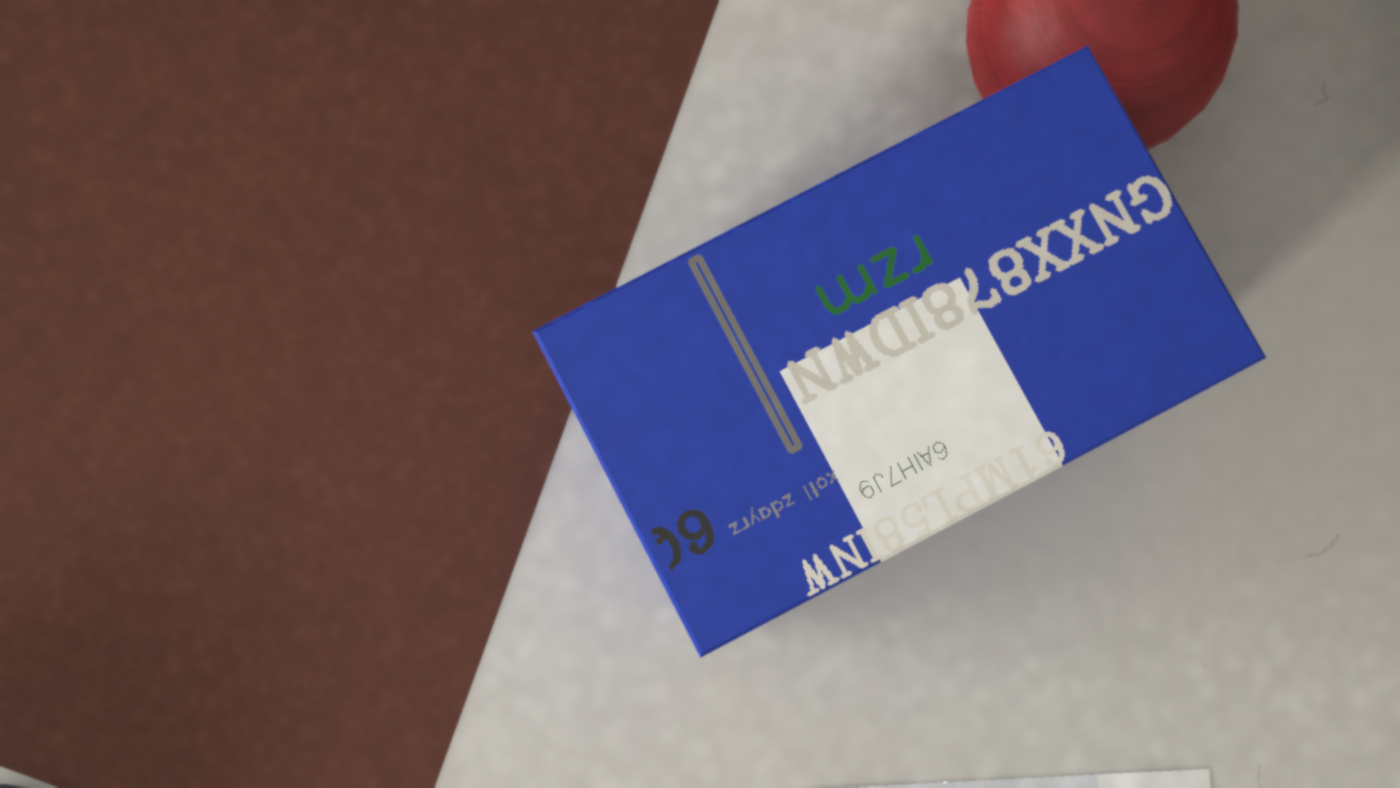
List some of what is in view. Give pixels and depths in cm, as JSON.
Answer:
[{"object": "box", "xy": [896, 349], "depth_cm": 25.9}]

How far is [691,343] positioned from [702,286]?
11 millimetres

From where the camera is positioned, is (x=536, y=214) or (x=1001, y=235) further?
(x=536, y=214)

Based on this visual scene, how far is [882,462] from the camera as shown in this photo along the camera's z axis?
257mm

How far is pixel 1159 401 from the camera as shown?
0.26m

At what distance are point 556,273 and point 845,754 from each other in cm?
14.2

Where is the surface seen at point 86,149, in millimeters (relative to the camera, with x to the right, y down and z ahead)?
(-160, -64, 352)

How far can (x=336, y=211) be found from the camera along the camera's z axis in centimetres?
35.0

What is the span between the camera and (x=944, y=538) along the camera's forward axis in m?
0.34

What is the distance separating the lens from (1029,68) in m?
0.31

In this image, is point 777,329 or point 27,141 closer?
point 777,329

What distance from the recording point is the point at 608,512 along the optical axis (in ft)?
1.12

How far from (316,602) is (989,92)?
8.19 inches

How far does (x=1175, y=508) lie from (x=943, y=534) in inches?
2.33

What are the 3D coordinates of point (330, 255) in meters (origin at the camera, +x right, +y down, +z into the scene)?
(-0.096, -0.036, 0.349)

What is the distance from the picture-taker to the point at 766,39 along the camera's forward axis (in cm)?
35.5

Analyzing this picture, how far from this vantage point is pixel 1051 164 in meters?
0.26

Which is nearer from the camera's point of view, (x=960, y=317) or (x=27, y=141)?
(x=960, y=317)
